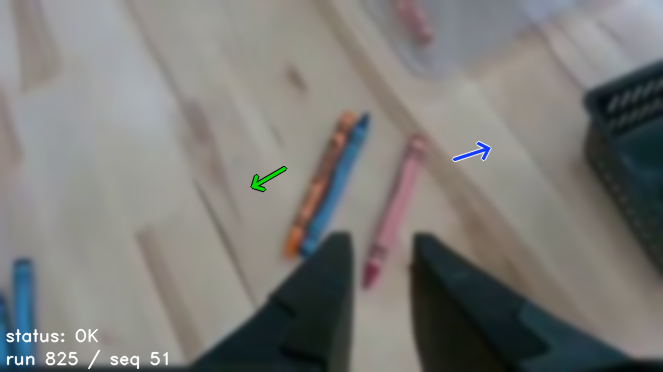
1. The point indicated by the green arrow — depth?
30.0 centimetres
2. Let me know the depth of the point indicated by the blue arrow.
29.4 centimetres
